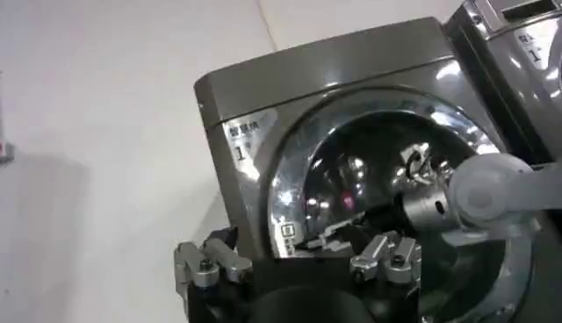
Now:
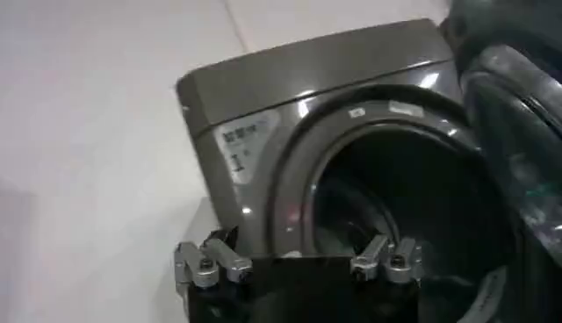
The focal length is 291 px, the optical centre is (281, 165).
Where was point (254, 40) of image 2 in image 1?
[281, 25]
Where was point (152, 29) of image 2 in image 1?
[186, 16]
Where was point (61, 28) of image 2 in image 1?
[108, 18]
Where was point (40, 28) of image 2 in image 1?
[91, 19]
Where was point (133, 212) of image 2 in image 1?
[167, 187]
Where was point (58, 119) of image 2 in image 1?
[106, 102]
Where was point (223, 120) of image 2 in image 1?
[231, 117]
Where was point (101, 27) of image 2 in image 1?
[141, 16]
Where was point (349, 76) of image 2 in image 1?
[345, 77]
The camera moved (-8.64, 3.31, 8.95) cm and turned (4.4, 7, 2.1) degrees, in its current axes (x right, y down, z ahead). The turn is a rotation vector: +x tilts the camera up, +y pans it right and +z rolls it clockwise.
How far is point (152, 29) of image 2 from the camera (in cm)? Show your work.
Match in image 1: (186, 16)
Lens distortion: small
Corrected for the turn = (186, 16) rotated by (-4.4, -7, -2.1) degrees = (144, 41)
Shift in y = 41 - 29 = 12 px
Pixels from centre = 41 - 165 = -124 px
Depth = (focal length · move down - pixels from centre · move ahead) / shift = (291 · 3.31 - (-124) · 8.95) / 12 = (963.21 - (-1109.8)) / 12 = 2073.01 / 12 = 172.8 cm
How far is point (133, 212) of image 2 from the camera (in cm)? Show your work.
Match in image 1: (167, 187)
Lens distortion: small
Corrected for the turn = (167, 187) rotated by (-4.4, -7, -2.1) degrees = (124, 217)
Shift in x = 124 - 133 = -9 px, too small to triangulate
Depth by eye ≈ 131.6 cm
